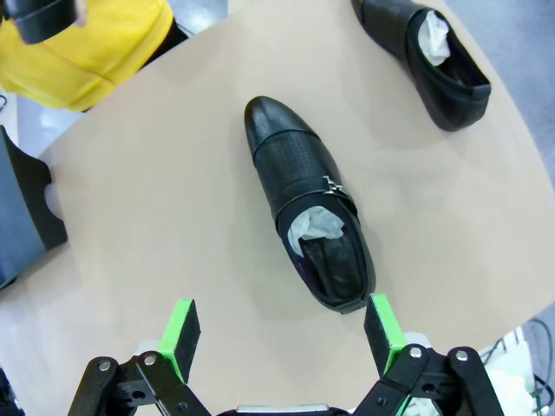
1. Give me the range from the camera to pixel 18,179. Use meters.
About 0.392 m
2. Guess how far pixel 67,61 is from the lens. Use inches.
About 17.7 in
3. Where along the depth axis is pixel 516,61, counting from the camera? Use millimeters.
About 1089 mm
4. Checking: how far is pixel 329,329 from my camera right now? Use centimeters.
About 37.6 cm
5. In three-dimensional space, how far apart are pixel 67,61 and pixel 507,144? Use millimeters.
About 744 mm
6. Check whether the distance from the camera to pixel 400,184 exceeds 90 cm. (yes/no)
No
